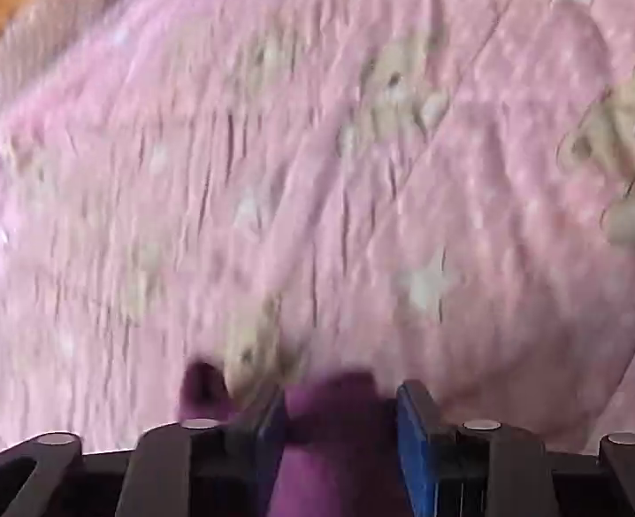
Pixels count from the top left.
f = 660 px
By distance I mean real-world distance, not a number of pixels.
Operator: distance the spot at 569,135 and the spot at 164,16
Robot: 35.1 cm
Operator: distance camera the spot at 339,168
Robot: 29.7 cm
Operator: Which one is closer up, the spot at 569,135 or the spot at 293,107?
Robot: The spot at 569,135
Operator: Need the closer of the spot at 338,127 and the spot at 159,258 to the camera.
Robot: The spot at 338,127
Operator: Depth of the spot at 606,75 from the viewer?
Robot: 21.1 cm
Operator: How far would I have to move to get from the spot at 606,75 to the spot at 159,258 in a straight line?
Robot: 26.9 cm
